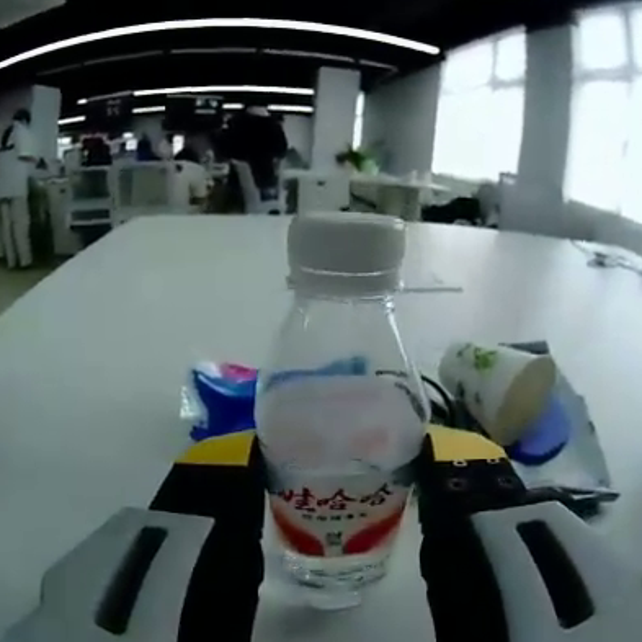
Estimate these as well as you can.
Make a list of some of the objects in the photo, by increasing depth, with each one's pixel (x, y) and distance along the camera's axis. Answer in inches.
white paper cup: [505, 389]; 8.1 in
blue plastic packet: [219, 399]; 9.1 in
white office chair: [254, 203]; 81.6 in
green potted plant: [358, 160]; 137.2 in

